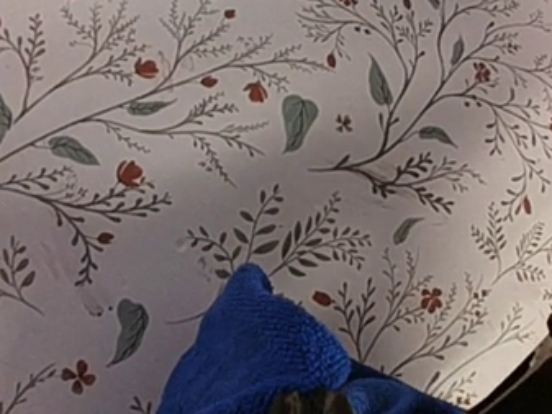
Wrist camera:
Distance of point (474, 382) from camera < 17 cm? no
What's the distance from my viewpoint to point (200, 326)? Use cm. 22 cm
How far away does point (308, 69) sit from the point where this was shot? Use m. 0.29 m
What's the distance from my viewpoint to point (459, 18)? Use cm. 35 cm
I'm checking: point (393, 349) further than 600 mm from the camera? no
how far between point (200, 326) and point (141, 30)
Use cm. 14 cm
